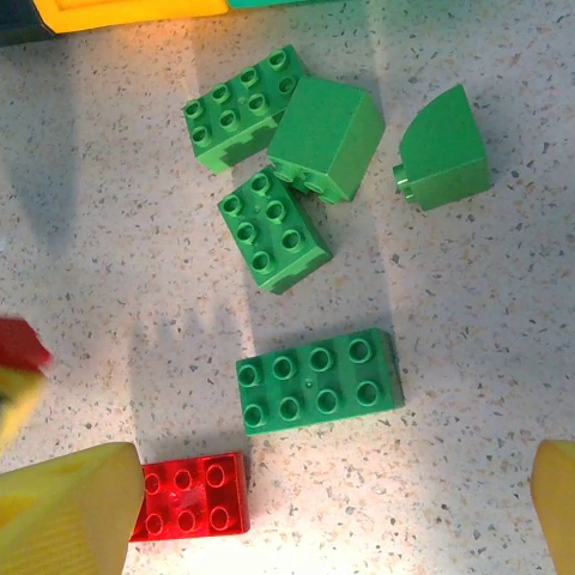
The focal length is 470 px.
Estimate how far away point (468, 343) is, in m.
0.18
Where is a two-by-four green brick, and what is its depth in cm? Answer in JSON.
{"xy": [318, 379], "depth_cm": 18.4}
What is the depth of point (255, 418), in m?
0.19
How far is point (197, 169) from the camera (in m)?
0.25
